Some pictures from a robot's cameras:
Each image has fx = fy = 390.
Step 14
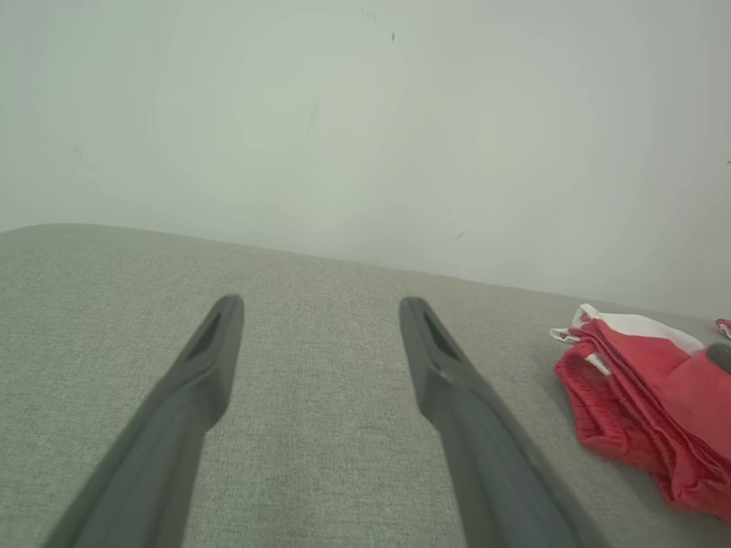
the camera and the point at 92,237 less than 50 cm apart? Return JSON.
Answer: {"estimate": true}
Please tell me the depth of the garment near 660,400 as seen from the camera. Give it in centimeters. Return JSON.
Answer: {"estimate_cm": 25.1}
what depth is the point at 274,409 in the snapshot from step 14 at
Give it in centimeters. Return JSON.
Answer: {"estimate_cm": 22.9}
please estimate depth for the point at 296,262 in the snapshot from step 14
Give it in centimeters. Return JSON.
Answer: {"estimate_cm": 41.8}
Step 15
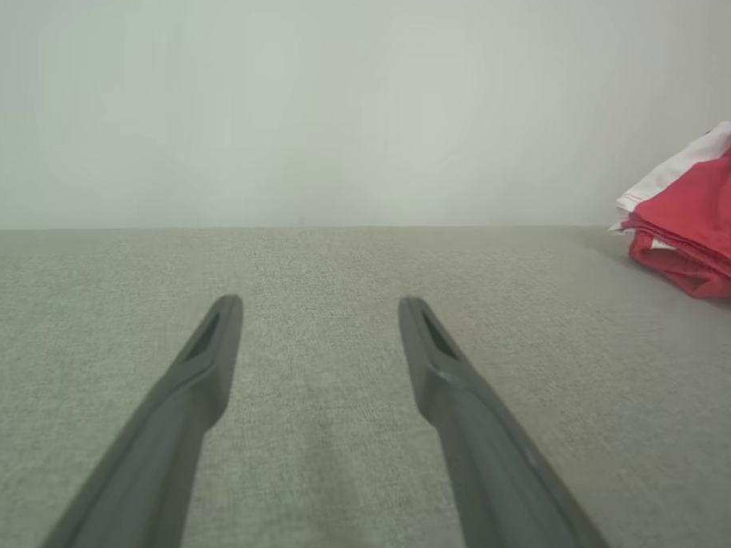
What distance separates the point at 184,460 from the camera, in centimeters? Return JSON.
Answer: {"estimate_cm": 6.6}
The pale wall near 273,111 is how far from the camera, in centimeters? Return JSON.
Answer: {"estimate_cm": 45.9}
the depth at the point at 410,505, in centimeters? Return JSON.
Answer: {"estimate_cm": 14.3}
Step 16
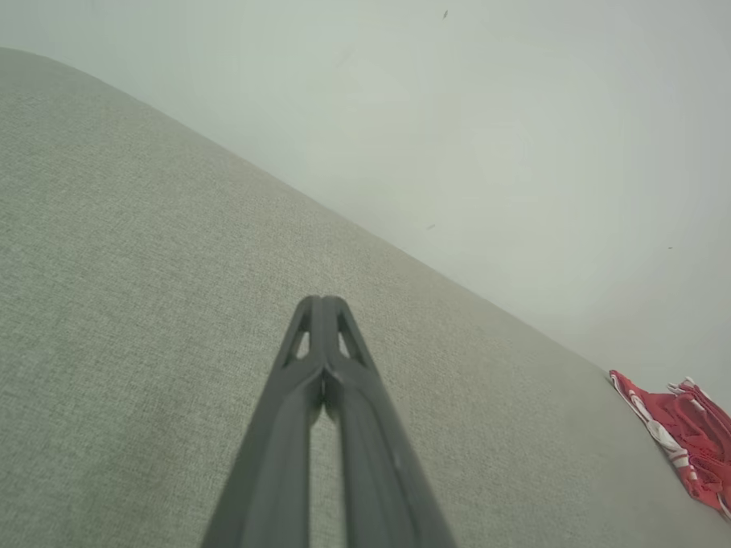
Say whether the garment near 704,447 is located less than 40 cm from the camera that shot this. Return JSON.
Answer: {"estimate": false}
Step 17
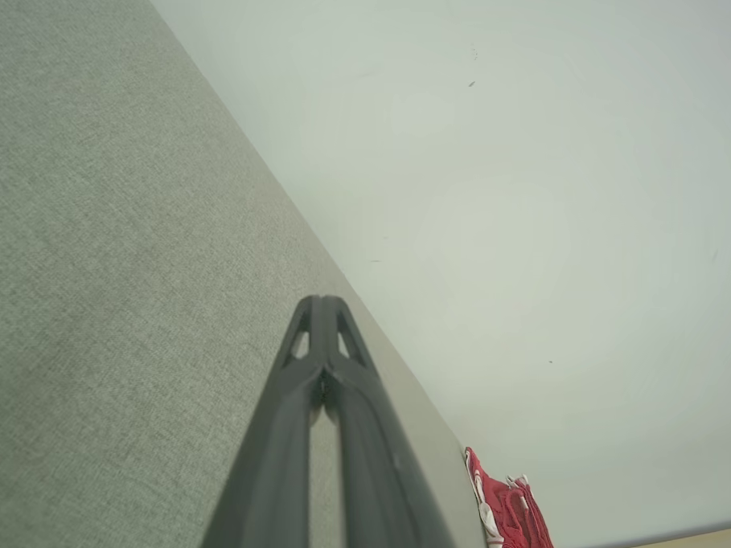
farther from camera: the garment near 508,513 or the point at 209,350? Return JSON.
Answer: {"estimate": "garment near 508,513"}
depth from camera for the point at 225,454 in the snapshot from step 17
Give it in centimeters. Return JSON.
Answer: {"estimate_cm": 18.4}
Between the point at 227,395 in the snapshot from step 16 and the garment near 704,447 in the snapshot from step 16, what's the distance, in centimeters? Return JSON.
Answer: {"estimate_cm": 61.7}
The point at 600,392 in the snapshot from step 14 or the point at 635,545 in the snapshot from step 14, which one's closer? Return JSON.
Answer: {"estimate": "point at 635,545 in the snapshot from step 14"}
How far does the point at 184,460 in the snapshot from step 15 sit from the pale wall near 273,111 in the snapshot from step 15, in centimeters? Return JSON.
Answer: {"estimate_cm": 46.2}
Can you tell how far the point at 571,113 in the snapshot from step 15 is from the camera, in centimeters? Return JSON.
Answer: {"estimate_cm": 60.3}
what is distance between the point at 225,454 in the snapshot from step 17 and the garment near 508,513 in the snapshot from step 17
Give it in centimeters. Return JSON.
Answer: {"estimate_cm": 57.6}
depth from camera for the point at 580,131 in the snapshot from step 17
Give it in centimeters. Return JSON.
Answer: {"estimate_cm": 61.0}
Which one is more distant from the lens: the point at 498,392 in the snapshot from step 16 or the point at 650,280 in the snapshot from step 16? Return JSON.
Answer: {"estimate": "point at 650,280 in the snapshot from step 16"}
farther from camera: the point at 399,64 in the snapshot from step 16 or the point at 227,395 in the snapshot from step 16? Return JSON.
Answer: {"estimate": "point at 399,64 in the snapshot from step 16"}
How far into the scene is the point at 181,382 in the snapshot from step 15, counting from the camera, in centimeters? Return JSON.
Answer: {"estimate_cm": 7.2}
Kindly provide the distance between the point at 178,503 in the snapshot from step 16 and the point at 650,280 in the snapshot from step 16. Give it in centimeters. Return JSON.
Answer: {"estimate_cm": 90.4}
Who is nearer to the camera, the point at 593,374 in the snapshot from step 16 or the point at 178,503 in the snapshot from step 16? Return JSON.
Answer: {"estimate": "point at 178,503 in the snapshot from step 16"}
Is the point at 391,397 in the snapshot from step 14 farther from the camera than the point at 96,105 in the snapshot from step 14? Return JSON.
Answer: {"estimate": false}
